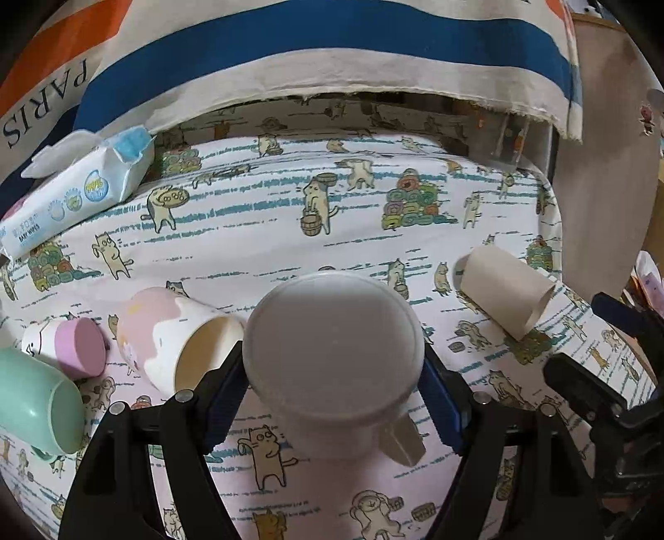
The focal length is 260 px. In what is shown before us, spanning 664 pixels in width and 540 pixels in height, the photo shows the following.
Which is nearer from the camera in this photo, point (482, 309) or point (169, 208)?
point (169, 208)

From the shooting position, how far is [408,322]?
106 millimetres

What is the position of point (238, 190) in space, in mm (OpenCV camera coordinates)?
(-73, -69, 184)

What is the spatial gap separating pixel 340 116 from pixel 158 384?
37.6 cm

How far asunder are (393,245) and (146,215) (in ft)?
0.79

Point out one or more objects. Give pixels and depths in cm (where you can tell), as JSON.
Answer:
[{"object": "mint green cup", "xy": [35, 407]}, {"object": "pink-and-white cup", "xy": [174, 337], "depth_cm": 13.6}, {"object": "pale grey mug", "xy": [332, 345], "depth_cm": 9.9}]

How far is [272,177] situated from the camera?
18.8 centimetres

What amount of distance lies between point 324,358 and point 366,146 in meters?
0.26

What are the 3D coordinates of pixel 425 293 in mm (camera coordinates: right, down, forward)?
(115, 19, 296)

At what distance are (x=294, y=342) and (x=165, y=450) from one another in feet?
0.21

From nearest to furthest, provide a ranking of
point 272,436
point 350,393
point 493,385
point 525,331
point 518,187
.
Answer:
point 350,393
point 272,436
point 493,385
point 525,331
point 518,187

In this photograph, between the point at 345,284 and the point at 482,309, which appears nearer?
the point at 345,284

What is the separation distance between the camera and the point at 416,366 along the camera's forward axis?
0.302 ft

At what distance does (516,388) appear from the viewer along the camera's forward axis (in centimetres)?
17.7

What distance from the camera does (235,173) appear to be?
189 millimetres

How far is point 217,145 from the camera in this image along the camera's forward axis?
242 mm

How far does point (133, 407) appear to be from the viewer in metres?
0.16

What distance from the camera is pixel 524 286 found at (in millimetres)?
208
